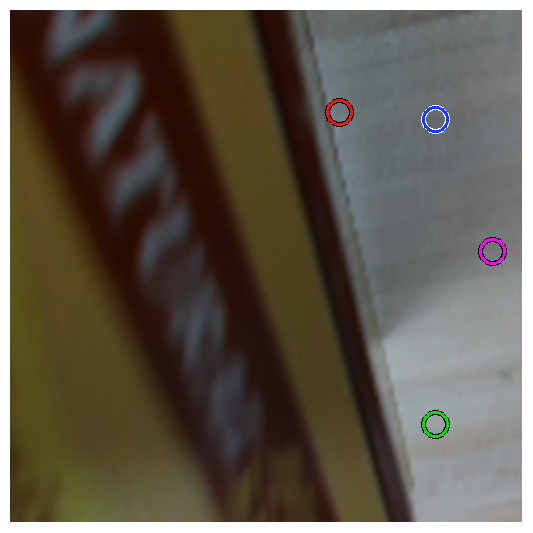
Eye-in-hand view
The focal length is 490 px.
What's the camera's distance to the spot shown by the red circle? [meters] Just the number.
0.153
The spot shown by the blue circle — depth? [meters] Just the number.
0.155
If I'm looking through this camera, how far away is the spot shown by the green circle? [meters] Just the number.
0.212
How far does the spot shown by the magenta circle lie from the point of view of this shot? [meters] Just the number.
0.176
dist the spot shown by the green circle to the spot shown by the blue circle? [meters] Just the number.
0.104
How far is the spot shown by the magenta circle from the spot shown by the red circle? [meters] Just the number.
0.069
